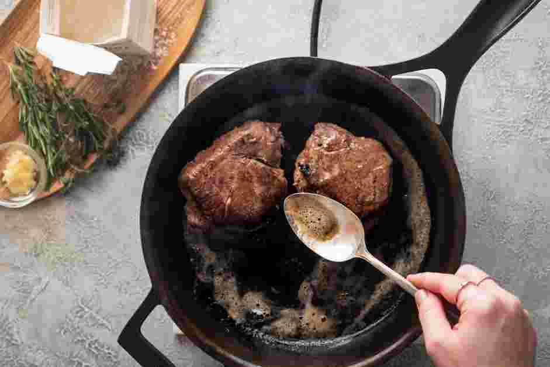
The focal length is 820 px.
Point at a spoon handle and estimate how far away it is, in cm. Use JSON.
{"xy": [408, 284], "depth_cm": 62.0}
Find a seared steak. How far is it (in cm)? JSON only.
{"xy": [235, 178], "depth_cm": 68.1}
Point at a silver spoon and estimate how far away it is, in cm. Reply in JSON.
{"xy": [338, 235], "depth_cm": 69.4}
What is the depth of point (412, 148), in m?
0.711
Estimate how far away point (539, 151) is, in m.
0.757
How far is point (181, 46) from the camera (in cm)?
75.5
